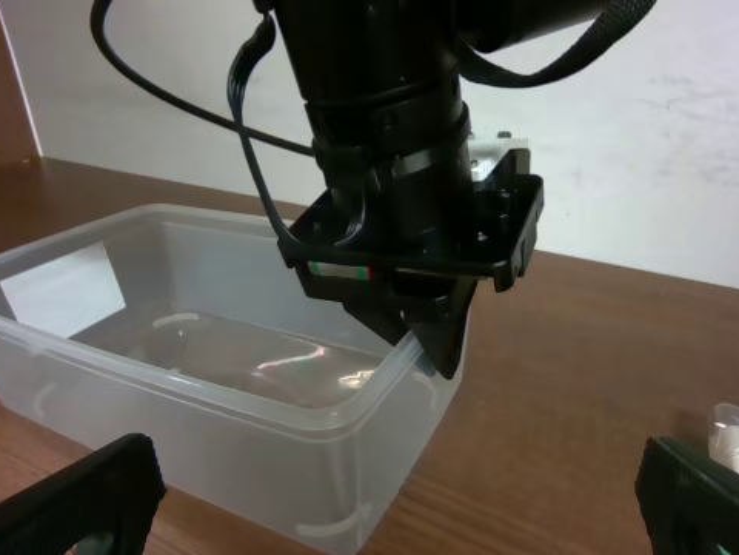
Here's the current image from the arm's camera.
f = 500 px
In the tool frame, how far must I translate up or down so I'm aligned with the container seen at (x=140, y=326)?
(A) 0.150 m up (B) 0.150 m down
B
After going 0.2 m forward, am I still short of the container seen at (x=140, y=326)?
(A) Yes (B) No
A
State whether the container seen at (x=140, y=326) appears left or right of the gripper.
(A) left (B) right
A
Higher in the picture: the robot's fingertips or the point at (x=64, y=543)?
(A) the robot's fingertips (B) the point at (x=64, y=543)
A
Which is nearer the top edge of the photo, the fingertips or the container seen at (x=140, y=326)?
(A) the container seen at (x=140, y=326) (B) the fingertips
A
